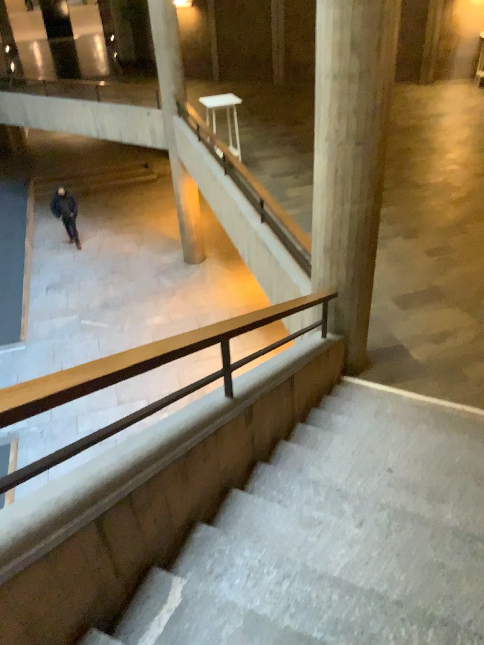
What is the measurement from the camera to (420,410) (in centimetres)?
423

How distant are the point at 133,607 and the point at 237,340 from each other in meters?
1.31

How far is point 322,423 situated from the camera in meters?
3.72

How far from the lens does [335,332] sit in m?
4.50

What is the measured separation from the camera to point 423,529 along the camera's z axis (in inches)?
101

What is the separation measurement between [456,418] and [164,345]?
2.94 metres

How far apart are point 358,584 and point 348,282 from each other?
2663 millimetres

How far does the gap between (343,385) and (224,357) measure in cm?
230

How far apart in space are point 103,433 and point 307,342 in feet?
7.42

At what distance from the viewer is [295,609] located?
1942 millimetres

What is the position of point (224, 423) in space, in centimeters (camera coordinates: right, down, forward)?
(-8, 50, 249)

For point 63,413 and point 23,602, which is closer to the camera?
point 23,602

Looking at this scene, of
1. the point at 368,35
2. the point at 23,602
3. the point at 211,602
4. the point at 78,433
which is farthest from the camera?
the point at 368,35

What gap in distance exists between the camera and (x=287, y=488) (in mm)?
2754

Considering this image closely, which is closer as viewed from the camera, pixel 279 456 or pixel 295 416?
pixel 279 456

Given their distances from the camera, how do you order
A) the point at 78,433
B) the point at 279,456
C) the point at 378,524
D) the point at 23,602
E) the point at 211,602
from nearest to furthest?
the point at 23,602, the point at 78,433, the point at 211,602, the point at 378,524, the point at 279,456

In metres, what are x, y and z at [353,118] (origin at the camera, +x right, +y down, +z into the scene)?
(0.77, -1.36, 3.69)

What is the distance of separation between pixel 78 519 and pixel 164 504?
515mm

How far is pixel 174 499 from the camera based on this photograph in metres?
2.13

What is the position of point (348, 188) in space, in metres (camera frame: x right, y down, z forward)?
(0.80, -0.94, 3.98)

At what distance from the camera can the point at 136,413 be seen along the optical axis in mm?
2141

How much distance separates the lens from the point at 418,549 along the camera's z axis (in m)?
2.39

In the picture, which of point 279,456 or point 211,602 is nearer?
point 211,602
